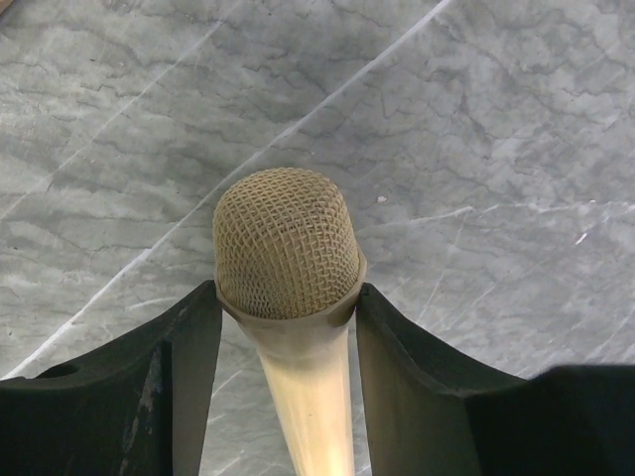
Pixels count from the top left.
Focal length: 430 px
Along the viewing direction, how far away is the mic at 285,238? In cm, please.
Its depth is about 11.9 centimeters.

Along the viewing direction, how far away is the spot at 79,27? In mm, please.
It's 114 millimeters away.

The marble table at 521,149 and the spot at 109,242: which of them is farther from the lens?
That would be the marble table at 521,149.

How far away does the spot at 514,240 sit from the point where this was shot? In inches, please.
Looks like 8.5 inches.

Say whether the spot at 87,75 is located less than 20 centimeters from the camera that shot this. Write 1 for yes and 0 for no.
1

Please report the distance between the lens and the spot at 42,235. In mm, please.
Roughly 139 millimeters.

